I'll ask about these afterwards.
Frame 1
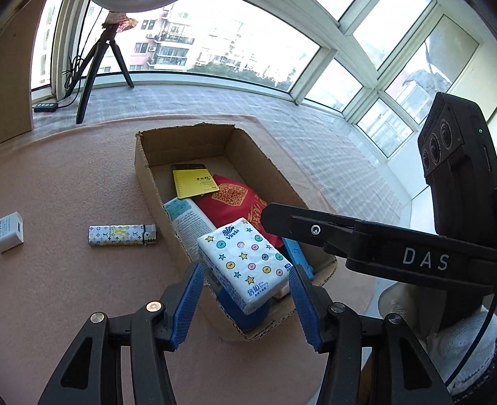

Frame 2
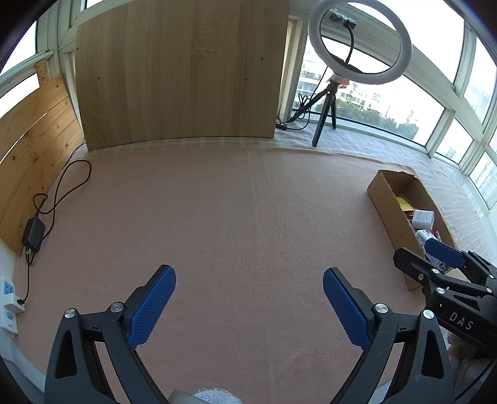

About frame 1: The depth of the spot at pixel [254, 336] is 5 in.
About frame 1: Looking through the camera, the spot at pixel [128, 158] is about 10 in away.
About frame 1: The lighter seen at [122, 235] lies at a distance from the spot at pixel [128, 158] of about 5 in.
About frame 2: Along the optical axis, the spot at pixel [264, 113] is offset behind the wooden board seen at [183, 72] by 4 in.
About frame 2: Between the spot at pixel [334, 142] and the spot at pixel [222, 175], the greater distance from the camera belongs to the spot at pixel [334, 142].
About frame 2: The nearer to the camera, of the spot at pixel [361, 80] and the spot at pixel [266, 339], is the spot at pixel [266, 339].
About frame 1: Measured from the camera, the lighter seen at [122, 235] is 7 in away.
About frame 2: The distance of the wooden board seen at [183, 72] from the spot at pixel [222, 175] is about 11 in.
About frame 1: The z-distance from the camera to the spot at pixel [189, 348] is 6 in.
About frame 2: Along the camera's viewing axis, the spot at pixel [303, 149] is 18 in out.
